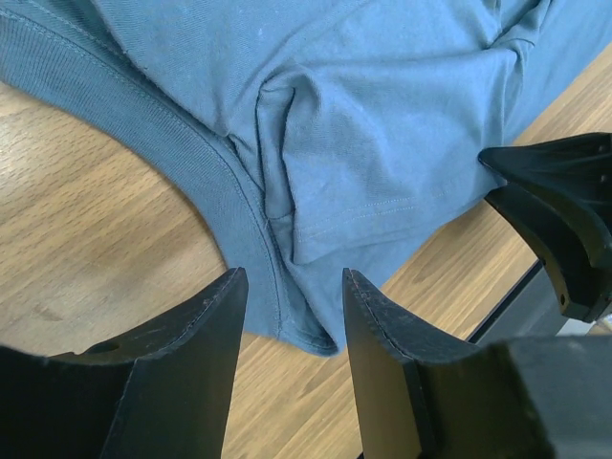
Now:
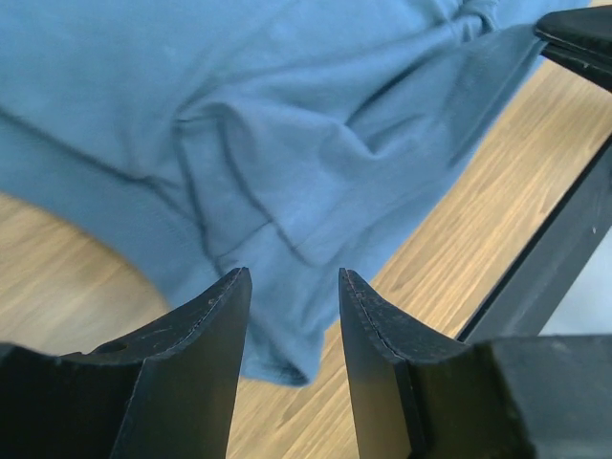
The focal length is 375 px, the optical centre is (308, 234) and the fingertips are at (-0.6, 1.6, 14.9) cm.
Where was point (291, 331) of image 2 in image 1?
[328, 300]
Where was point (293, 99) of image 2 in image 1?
[353, 92]
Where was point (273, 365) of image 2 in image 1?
[304, 333]
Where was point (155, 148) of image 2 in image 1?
[240, 111]
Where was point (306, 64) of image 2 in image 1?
[369, 61]
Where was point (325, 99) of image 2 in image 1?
[380, 98]
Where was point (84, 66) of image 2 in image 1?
[192, 34]
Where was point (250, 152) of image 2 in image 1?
[303, 133]
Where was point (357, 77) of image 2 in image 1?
[411, 83]
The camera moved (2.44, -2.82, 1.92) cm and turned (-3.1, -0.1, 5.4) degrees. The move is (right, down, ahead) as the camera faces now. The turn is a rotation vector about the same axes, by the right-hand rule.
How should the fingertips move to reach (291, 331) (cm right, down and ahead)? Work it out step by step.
In image 1: (328, 300)
Lens distortion: small
Corrected for the turn = (328, 300) rotated by (3.1, 0.1, -5.4) degrees = (334, 277)
Disparity in y = 277 - 331 = -54 px
Pixels from centre = 277 - 234 = 43 px
Depth = (focal length × move down - pixels from centre × move ahead) / disparity = (375 × (-2.82) - 43 × 1.92) / (-54) = (-1057.5 - 82.56) / (-54) = -1140.06 / (-54) = 21.1 cm
Right of the camera = (x - centre x) × depth / focal length = (291 - 308) × 21.1 / 375 = -1.0 cm
Down from the camera = (y - centre y) × depth / focal length = (331 - 234) × 21.1 / 375 = 5.5 cm
Offset = (right, down, depth) - fingertips = (-1.0, 5.5, 21.1) - (-0.6, 1.6, 14.9) = (-0.4, 3.9, 6.2) cm
Between the fingers? no
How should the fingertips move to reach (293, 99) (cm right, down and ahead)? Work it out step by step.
In image 1: (353, 92)
Lens distortion: small
Corrected for the turn = (353, 92) rotated by (3.1, 0.1, -5.4) degrees = (340, 65)
Disparity in x = 340 - 293 = 47 px
Pixels from centre = 340 - 308 = 32 px
Depth = (focal length × move right - pixels from centre × move ahead) / disparity = (375 × 2.44 - 32 × 1.92) / 47 = (915 - 61.44) / 47 = 853.56 / 47 = 18.2 cm
Right of the camera = (x - centre x) × depth / focal length = (293 - 308) × 18.2 / 375 = -0.7 cm
Down from the camera = (y - centre y) × depth / focal length = (99 - 234) × 18.2 / 375 = -6.6 cm
Offset = (right, down, depth) - fingertips = (-0.7, -6.6, 18.2) - (-0.6, 1.6, 14.9) = (-0.1, -8.2, 3.3) cm
Between the fingers? no
